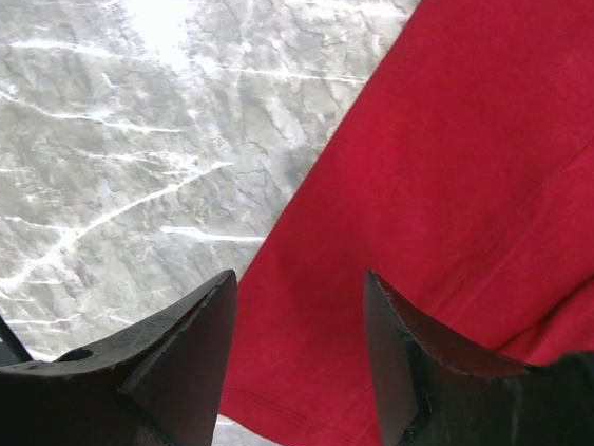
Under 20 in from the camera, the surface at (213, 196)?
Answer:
yes
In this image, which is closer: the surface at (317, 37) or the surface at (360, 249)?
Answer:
The closer one is the surface at (317, 37).
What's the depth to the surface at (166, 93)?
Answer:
Approximately 7.2 in.
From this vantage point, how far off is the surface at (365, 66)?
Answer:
About 7.0 in.
